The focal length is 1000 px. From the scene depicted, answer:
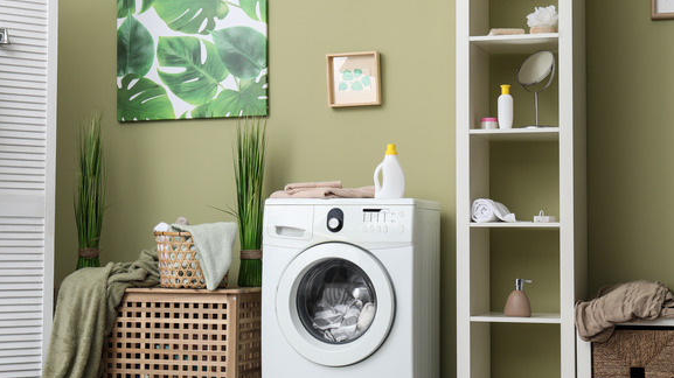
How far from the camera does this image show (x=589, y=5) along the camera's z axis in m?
4.12

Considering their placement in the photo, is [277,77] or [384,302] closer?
[384,302]

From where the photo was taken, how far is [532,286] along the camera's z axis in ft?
13.6

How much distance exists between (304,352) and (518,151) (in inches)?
48.2

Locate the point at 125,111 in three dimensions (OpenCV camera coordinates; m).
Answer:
(-1.00, -0.37, 4.72)

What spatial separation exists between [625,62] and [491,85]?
551mm

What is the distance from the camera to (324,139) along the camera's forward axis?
4458 millimetres

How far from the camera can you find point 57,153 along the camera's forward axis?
15.9 ft

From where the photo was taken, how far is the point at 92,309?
13.2 feet

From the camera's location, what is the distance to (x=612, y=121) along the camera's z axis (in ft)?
13.4

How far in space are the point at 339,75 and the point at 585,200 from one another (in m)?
1.20

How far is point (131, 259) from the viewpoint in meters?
4.70

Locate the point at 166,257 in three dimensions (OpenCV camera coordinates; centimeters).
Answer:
(-69, 28, 408)

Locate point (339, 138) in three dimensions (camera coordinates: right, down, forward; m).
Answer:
(0.01, -0.23, 4.44)

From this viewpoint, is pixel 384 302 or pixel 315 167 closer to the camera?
pixel 384 302

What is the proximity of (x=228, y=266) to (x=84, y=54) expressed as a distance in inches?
57.0

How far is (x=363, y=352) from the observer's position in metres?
3.75

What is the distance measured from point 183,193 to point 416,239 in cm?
134

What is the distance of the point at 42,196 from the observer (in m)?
4.07

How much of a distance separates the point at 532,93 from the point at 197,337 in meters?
1.70
